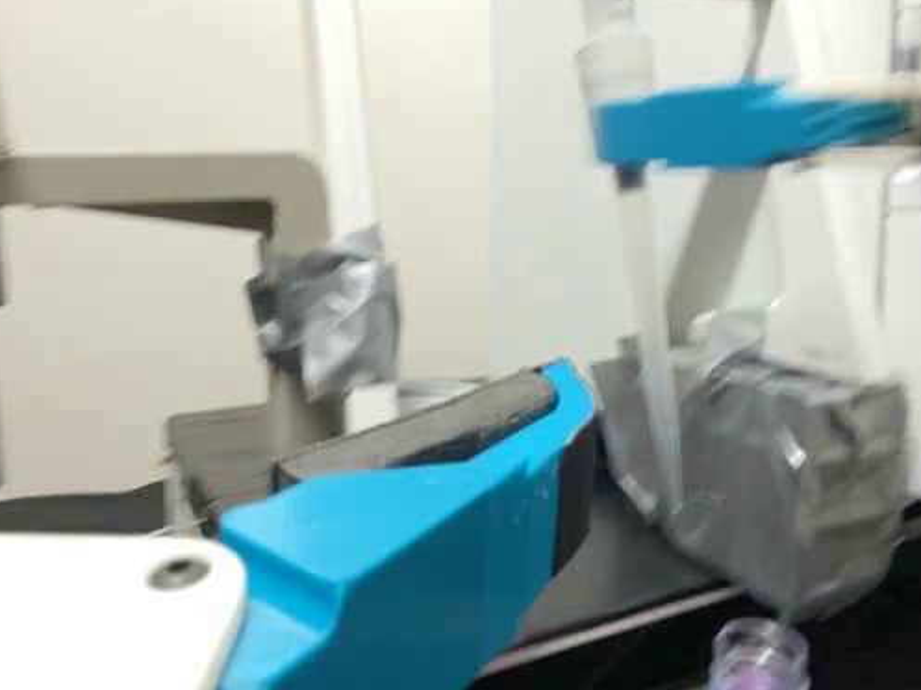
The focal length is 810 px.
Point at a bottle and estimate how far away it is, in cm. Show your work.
Position in the image: (760, 655)
Endpoints: (710, 669), (807, 669)
Size in the image = 807 - 710 = 97 px
Actual size ≈ 3.8 cm
Depth = focal length * actual size / size in the image = 810 * 3.8 / 97 = 31.7 cm
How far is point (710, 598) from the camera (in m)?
0.451
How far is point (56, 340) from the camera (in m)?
0.916
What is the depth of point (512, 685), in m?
0.442
